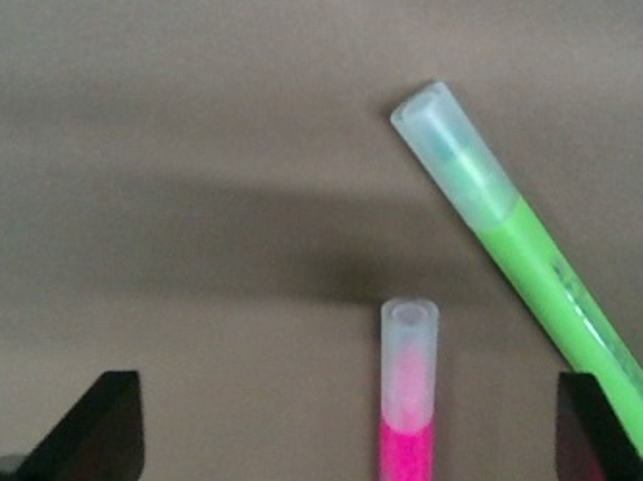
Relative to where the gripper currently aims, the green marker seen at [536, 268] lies 1.9 inches to the right and 1.0 inches up.
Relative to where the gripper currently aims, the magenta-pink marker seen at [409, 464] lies 0.5 inches to the right and 1.6 inches down.
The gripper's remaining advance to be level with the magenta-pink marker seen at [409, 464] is 2.2 inches.
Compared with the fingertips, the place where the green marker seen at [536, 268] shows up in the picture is higher.
